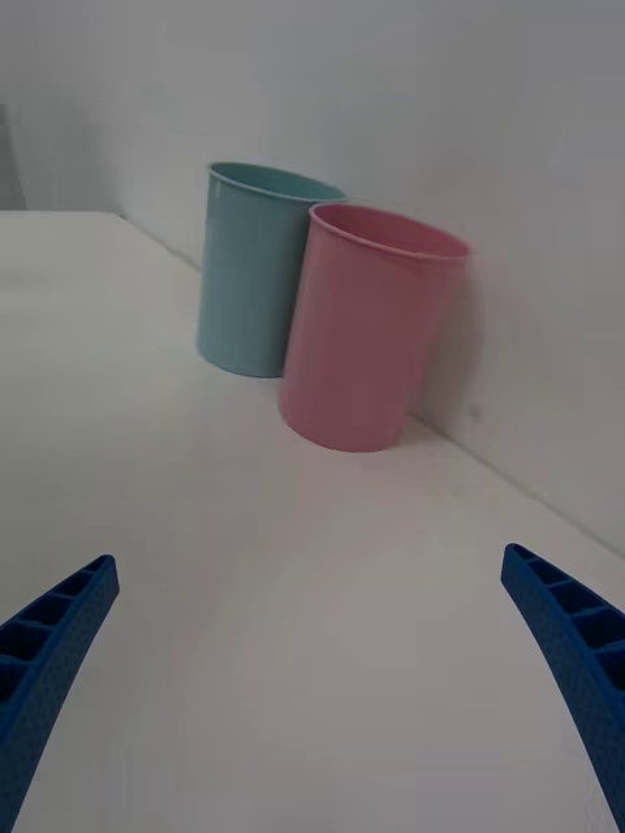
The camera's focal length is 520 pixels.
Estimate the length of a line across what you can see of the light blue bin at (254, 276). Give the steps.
True size ≈ 26.4 cm
Edges: (216, 366), (281, 171)
Apparent size = √((281 − 216)² + (366 − 171)²) = 206 px
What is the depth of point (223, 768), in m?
0.29
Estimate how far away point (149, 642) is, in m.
0.34
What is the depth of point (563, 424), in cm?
53.0
